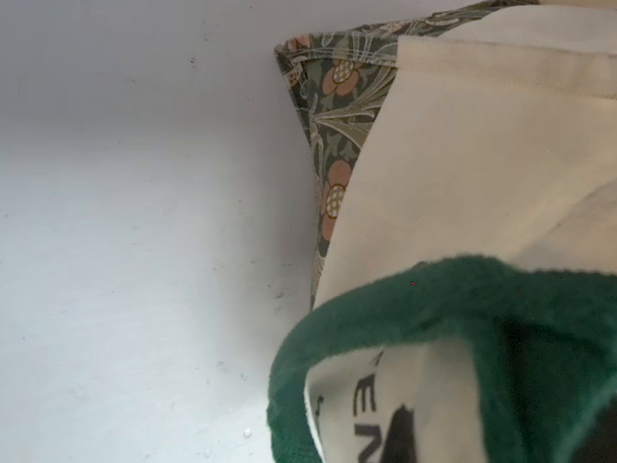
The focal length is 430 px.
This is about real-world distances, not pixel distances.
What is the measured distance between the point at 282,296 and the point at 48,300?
0.10m

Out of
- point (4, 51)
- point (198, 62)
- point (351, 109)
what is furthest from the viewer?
point (198, 62)

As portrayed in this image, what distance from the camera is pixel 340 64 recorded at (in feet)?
0.64

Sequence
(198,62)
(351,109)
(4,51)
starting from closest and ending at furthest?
(351,109) < (4,51) < (198,62)

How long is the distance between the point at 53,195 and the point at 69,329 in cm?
5.2

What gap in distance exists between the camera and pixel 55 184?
21.0cm

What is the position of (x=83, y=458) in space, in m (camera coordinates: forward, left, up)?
(0.212, 0.085, -0.083)

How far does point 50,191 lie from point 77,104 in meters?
0.04

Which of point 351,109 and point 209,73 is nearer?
point 351,109

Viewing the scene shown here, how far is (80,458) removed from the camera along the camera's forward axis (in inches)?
8.34

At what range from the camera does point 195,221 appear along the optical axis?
228mm

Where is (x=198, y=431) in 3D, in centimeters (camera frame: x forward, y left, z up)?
(22.7, 4.5, -8.3)

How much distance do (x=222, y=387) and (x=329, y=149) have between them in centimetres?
11.8

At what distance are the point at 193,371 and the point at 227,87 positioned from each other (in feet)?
0.43

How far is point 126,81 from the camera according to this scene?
220 mm

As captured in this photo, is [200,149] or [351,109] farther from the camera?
[200,149]

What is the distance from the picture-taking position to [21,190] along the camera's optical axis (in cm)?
20.6

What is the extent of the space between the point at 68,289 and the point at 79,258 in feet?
0.04

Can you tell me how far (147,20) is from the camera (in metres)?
0.22

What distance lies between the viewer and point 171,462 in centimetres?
22.3

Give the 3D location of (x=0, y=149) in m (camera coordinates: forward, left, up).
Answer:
(0.204, 0.116, 0.032)

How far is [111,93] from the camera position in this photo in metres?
0.22
